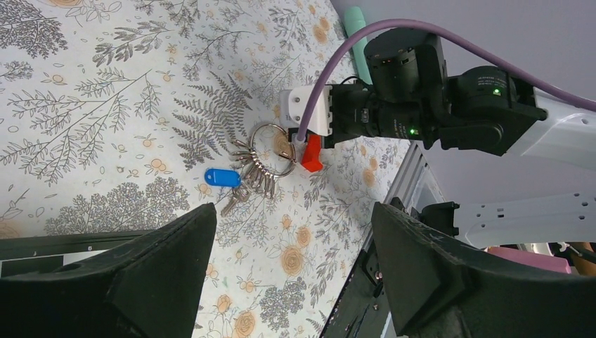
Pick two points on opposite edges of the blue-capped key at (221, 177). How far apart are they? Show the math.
Real size ≈ 4.7 cm
Edge pixels: (204, 176), (241, 179)
Size in the image = √((241 − 204)² + (179 − 176)²) = 37 px
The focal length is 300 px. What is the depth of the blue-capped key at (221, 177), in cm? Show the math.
Depth = focal length × real size / size in the image = 300 × 4.7 / 37 = 38.1 cm
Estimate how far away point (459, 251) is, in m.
0.086
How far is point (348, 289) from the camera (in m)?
0.495
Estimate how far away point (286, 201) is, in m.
0.448
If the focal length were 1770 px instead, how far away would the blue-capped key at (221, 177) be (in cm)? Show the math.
Depth = focal length × real size / size in the image = 1770 × 4.7 / 37 = 224.8 cm
